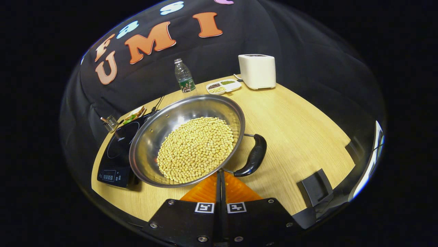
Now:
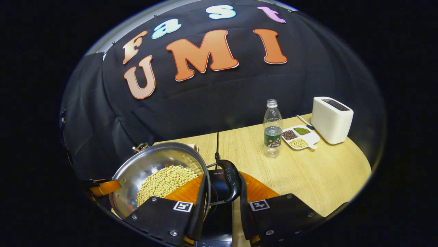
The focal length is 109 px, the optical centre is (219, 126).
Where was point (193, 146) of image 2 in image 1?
[141, 109]
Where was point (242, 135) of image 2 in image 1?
[178, 95]
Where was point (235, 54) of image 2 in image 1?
[173, 36]
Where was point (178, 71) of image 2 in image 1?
[132, 57]
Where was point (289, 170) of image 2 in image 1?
hidden
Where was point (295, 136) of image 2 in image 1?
[218, 86]
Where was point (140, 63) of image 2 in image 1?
[106, 58]
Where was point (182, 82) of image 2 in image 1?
[135, 64]
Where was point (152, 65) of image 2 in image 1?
[115, 57]
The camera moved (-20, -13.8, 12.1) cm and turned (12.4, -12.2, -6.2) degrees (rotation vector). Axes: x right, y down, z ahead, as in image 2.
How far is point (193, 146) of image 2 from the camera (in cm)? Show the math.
Match in image 1: (141, 109)
Lens distortion: too large to triangulate
Estimated depth: about 47.1 cm
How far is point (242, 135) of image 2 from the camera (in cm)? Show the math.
Match in image 1: (178, 95)
Lens distortion: too large to triangulate
Estimated depth: about 52.4 cm
